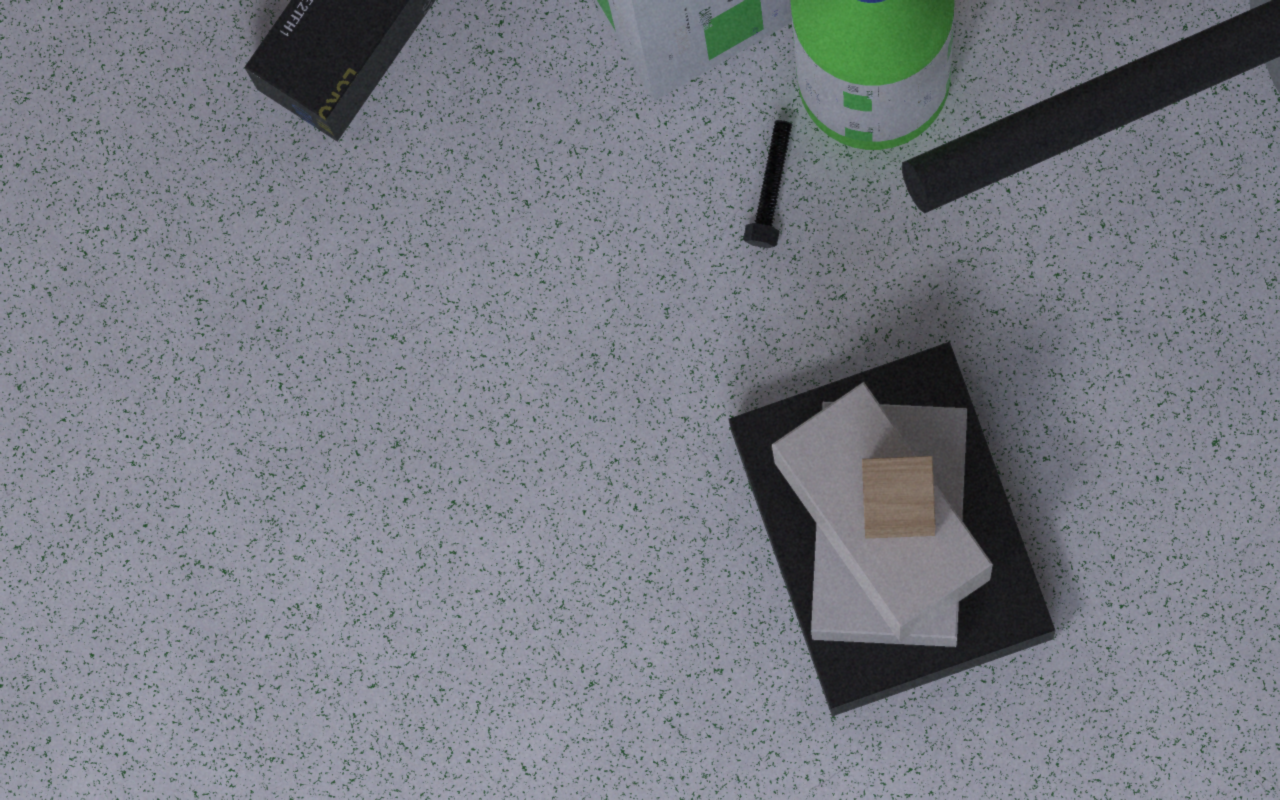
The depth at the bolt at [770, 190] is 175 cm.
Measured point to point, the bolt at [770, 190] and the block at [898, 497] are 20 cm apart.
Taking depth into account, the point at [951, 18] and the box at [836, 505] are 20 cm apart.
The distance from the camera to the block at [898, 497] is 160 cm.
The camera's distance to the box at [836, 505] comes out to 163 cm.
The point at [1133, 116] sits 163 cm from the camera.
